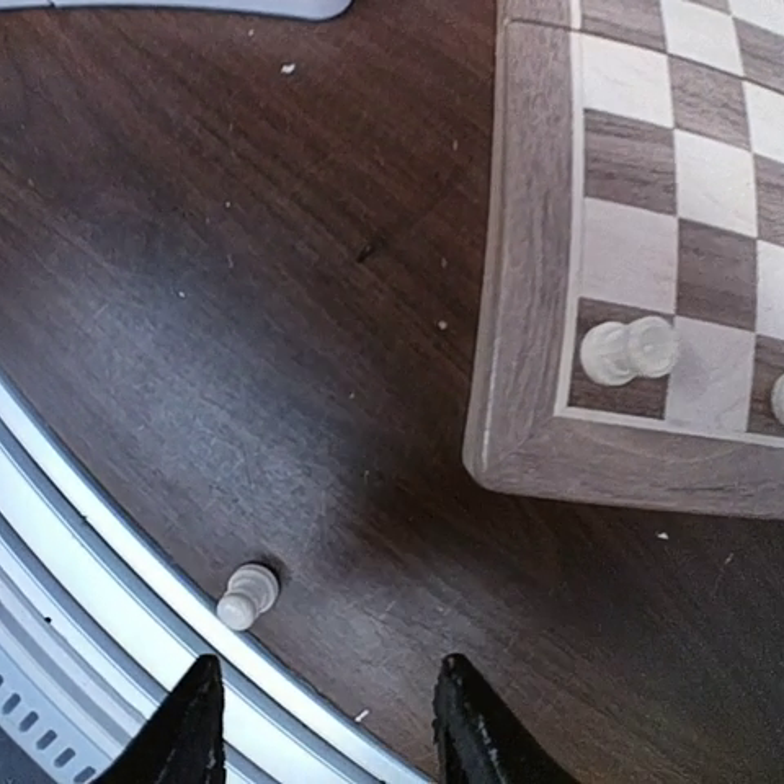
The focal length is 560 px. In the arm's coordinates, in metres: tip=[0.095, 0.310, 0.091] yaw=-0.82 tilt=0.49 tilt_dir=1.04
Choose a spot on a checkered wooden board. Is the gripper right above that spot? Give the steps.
Checkered wooden board: pixel (708, 97)
Where the gripper would land: (367, 571)
Offset right in the image ≈ 0.119 m
Offset up in the image ≈ 0.147 m
Image right, in the arm's axes = (cos(yaw), sin(yaw)) = (cos(-0.82), sin(-0.82)) = (0.682, -0.731)
Image up, in the arm's axes = (-sin(yaw), cos(yaw)) = (0.731, 0.682)
Move = offset right × image right + offset up × image up = 0.119 × (0.682, -0.731) + 0.147 × (0.731, 0.682) = (0.189, 0.013) m
New position = tip + move = (0.095, 0.310) + (0.189, 0.013) = (0.284, 0.323) m
Distance to move = √(0.189² + 0.013²) = 0.189 m
Lined up (within 0.02 m)? 0.189 ≥ 0.02, so no
